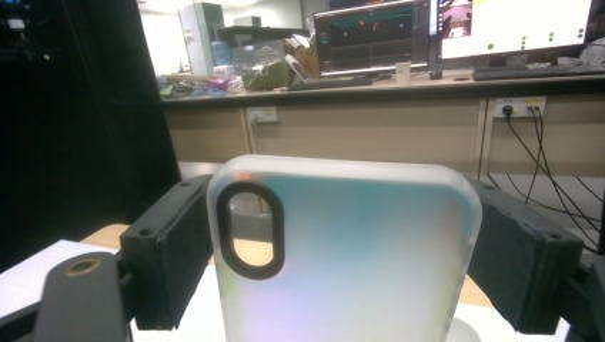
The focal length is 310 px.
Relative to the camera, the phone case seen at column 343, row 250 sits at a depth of 0.08 m.
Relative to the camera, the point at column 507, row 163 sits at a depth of 1.38 m.
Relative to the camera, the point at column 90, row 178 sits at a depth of 1.38 m.
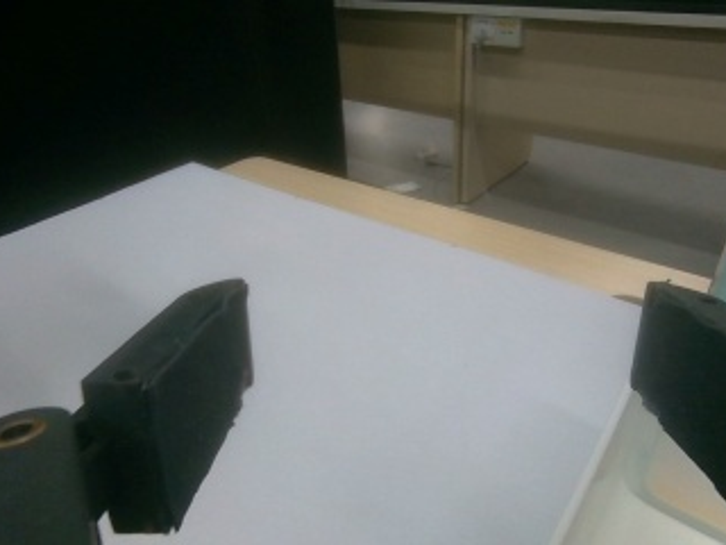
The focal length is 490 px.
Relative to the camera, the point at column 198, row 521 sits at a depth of 0.25 m.
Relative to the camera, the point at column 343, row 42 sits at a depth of 1.86 m.
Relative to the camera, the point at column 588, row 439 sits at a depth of 0.26 m.
